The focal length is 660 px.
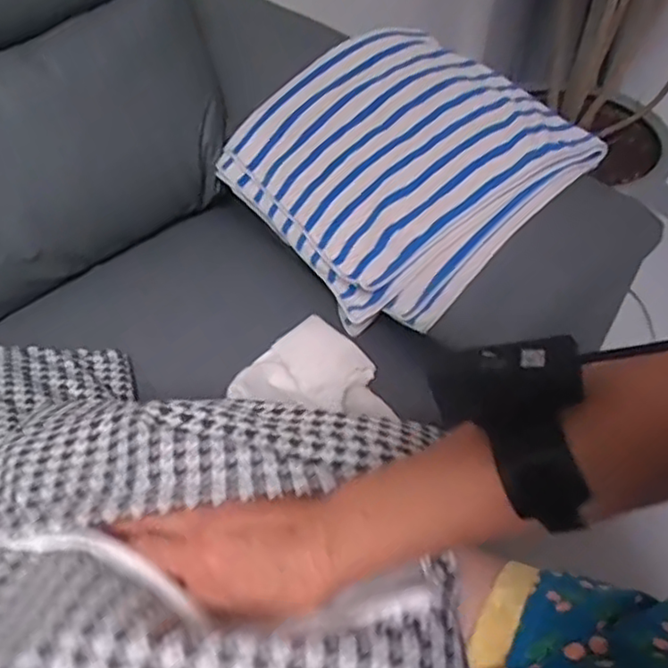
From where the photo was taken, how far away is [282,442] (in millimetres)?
464

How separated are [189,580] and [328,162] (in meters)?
0.511

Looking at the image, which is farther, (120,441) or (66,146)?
(66,146)

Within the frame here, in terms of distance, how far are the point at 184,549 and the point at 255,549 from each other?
4.5cm

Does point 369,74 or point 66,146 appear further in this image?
point 369,74

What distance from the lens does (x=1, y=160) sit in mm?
665

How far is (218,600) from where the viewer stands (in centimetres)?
36.3

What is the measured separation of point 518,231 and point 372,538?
0.463 m

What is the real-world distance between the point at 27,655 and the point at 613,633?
0.327m

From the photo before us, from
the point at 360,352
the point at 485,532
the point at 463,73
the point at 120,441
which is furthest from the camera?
the point at 463,73

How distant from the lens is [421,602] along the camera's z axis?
366mm

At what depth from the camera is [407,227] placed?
680mm

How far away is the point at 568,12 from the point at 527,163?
0.358m

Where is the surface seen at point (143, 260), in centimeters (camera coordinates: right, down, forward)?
(-25.8, -10.0, 89.9)

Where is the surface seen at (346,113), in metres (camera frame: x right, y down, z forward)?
(0.014, -0.255, 0.768)

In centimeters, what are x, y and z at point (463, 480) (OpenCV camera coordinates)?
(6.7, 7.5, 34.0)

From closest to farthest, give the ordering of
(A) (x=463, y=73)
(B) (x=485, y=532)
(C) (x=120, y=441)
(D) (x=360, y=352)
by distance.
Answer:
(B) (x=485, y=532) < (C) (x=120, y=441) < (D) (x=360, y=352) < (A) (x=463, y=73)

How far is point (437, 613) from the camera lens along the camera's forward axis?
1.199 feet

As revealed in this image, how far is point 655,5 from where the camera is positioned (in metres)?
0.862

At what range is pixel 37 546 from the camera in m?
0.386

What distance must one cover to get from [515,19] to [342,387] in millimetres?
944

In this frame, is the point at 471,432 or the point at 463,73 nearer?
the point at 471,432

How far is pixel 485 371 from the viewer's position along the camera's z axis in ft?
1.054
